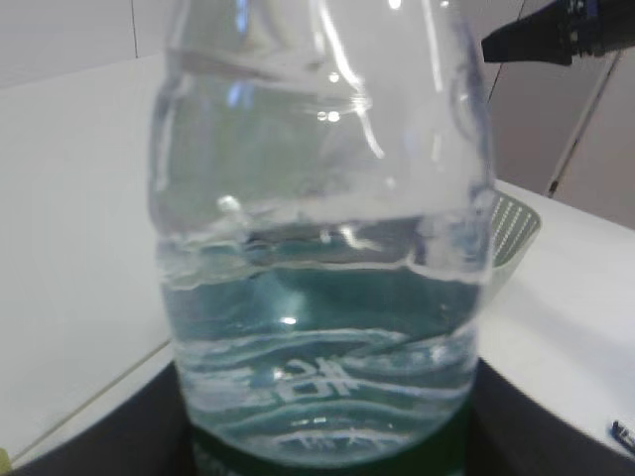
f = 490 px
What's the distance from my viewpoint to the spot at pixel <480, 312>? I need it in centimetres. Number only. 54
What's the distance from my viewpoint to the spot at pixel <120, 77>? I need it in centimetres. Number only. 97
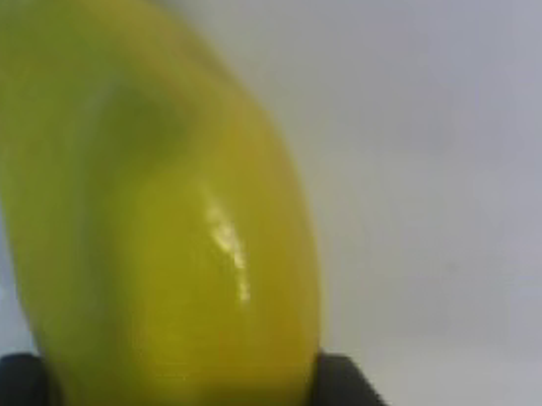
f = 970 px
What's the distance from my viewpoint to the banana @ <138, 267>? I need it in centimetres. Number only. 10
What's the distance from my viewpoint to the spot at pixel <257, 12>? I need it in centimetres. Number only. 12
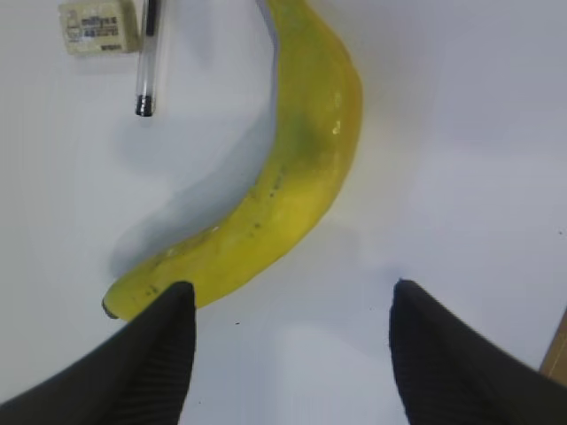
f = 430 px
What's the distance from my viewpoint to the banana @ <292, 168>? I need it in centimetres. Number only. 17
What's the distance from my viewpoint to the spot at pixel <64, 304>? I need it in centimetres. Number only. 28
